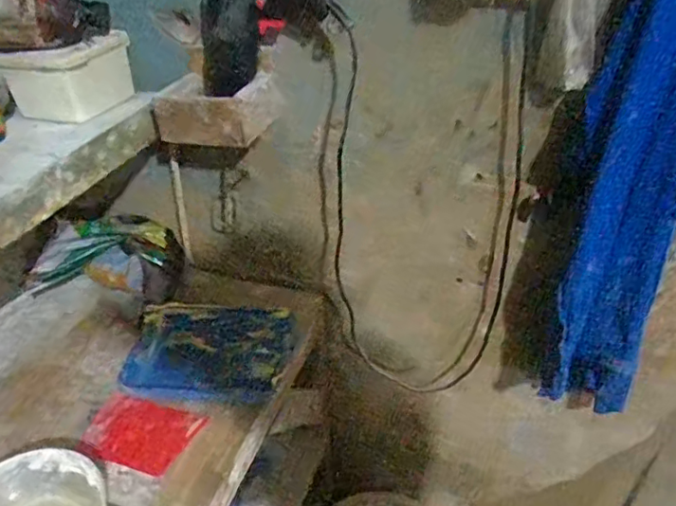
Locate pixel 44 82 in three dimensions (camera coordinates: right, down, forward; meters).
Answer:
(-0.393, -0.228, 0.750)

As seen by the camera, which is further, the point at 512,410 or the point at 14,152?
the point at 512,410

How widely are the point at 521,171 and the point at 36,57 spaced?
25.79 inches

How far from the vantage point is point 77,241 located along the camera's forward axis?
896mm

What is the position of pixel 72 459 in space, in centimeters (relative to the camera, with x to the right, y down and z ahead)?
(-30.5, 23.7, 65.5)

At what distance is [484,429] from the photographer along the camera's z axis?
1059mm

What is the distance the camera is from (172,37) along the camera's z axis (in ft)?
2.763

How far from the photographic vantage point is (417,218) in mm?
848

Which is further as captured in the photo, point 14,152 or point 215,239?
point 215,239

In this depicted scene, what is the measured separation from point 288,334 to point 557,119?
48.9 centimetres

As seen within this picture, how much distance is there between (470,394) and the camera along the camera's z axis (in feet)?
3.359

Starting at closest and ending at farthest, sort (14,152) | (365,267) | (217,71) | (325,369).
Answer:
(14,152) → (217,71) → (365,267) → (325,369)

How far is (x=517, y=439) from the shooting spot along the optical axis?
105.1 cm

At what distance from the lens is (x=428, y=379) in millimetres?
1033

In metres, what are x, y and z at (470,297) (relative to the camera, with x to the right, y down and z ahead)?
(0.210, 0.070, 0.920)

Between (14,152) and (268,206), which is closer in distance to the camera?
(14,152)

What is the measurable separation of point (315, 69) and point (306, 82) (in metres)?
0.030

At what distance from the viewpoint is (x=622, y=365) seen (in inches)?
34.90

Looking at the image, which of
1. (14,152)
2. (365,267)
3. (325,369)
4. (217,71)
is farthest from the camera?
(325,369)

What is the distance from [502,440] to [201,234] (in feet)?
2.157

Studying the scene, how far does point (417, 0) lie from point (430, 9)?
1.9 centimetres

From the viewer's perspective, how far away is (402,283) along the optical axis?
0.944 meters

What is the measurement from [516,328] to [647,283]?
201 millimetres
